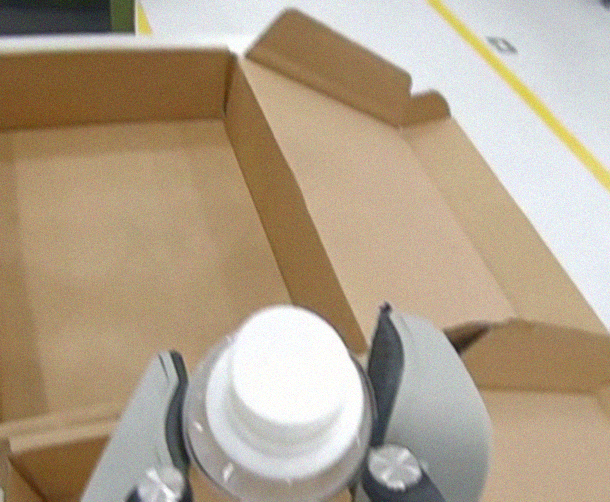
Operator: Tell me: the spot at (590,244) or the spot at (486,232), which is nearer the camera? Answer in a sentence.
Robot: In the comparison between the spot at (590,244) and the spot at (486,232), the closer to the camera is the spot at (486,232).
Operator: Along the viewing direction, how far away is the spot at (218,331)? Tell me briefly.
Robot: The spot at (218,331) is at a depth of 14.2 inches.
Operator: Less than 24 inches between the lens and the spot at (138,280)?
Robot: Yes
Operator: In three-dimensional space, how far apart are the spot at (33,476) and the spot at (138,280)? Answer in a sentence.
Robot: Measured point to point, the spot at (33,476) and the spot at (138,280) are 6.5 inches apart.
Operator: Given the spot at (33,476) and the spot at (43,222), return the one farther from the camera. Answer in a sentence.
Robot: As for the spot at (33,476) and the spot at (43,222), the farther away is the spot at (43,222).
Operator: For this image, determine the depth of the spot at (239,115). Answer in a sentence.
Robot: Seen from the camera, the spot at (239,115) lies at a depth of 18.9 inches.
